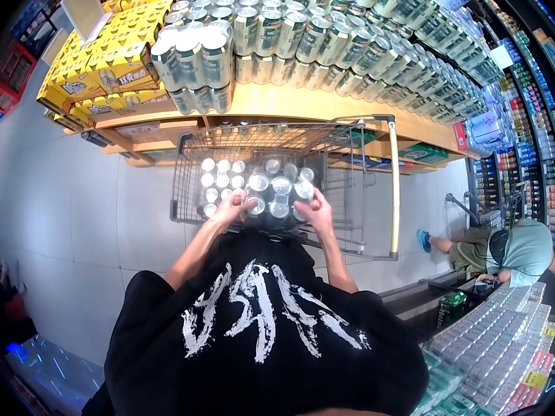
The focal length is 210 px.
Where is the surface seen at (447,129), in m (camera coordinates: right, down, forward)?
(0.964, -0.447, 0.858)

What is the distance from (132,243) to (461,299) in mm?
2458

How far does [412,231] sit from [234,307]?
77.03 inches

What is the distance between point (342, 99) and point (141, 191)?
1.325 meters

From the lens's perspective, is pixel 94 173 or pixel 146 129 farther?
pixel 94 173

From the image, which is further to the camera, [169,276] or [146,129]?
[146,129]

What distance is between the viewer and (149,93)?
49.9cm

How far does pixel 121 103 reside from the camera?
1.641 ft

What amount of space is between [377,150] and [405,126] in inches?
12.91

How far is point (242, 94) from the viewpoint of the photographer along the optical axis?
0.694 meters

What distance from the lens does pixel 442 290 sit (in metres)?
1.313

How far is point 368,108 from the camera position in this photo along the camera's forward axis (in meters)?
0.784

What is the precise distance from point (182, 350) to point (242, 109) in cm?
74.7

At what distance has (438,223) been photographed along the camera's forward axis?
63.75 inches

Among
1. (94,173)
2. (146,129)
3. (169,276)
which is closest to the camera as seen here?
(169,276)

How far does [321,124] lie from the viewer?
744 millimetres

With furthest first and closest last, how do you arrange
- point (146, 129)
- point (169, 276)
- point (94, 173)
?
point (94, 173)
point (146, 129)
point (169, 276)

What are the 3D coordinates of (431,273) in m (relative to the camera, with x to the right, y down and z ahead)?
(1.522, 0.660, 1.638)

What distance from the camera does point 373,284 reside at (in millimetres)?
1522

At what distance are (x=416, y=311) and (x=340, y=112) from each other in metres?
1.393

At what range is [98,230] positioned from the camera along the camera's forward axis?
4.428ft

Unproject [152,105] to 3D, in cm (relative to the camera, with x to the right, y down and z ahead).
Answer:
(-43.1, -34.8, 57.6)
